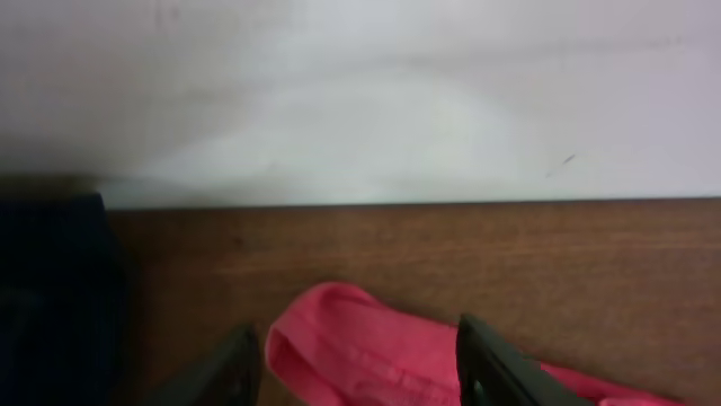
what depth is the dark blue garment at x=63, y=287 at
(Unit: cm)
In this image, the depth of the dark blue garment is roughly 12.0cm.
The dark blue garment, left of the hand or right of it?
Horizontally, the dark blue garment is offset from the gripper to the left.
